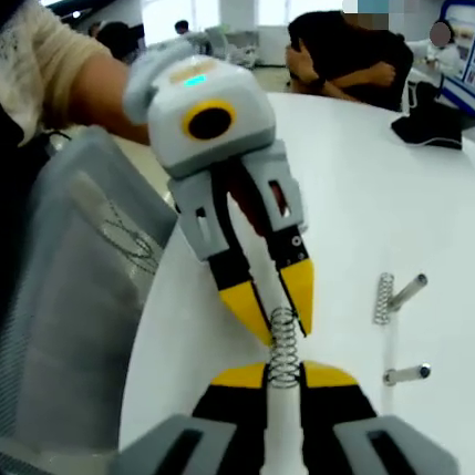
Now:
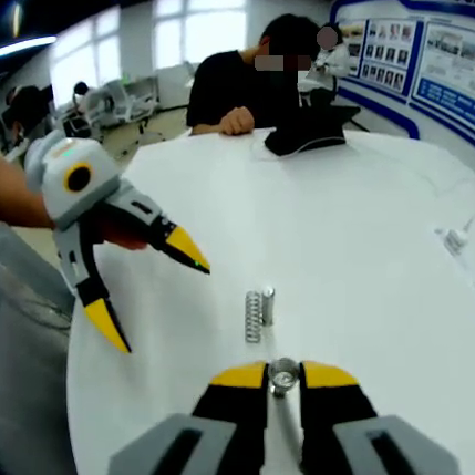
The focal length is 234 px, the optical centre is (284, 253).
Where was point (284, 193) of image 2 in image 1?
[413, 182]
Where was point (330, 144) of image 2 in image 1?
[449, 146]
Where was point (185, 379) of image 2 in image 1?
[301, 348]
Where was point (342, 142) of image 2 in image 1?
[459, 147]
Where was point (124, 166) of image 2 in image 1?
hidden
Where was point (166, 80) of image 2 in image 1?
[268, 37]
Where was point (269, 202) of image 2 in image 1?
[400, 186]
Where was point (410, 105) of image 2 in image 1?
out of view
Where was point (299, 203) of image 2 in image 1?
[427, 197]
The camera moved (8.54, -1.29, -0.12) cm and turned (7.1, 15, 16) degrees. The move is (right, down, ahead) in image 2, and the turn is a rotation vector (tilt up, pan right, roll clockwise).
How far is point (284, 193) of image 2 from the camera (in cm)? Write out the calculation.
Match in image 1: (413, 182)
Lens distortion: too large to triangulate
Estimated depth ≈ 38.8 cm
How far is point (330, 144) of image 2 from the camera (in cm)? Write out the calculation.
Match in image 1: (449, 146)
Lens distortion: too large to triangulate
Estimated depth ≈ 55.3 cm
